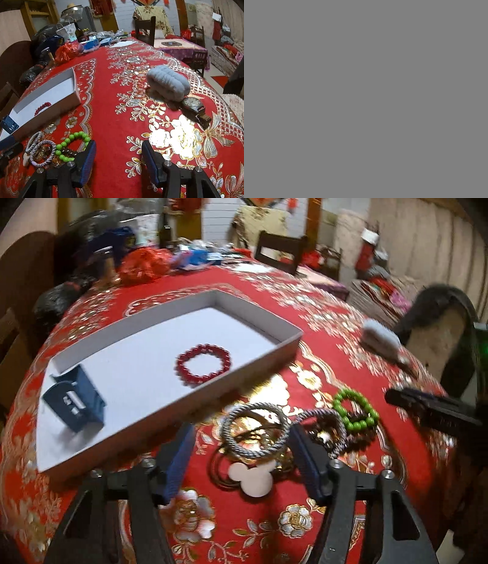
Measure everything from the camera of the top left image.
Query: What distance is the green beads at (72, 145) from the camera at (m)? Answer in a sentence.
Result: The green beads at (72, 145) sits about 0.148 m away.
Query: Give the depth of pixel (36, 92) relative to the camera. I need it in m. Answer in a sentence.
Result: It's about 0.332 m away.
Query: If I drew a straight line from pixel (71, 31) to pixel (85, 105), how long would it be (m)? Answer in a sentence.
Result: It comes to 1.081 m.
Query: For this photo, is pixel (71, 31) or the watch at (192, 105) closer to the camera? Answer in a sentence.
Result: The watch at (192, 105) is closest.
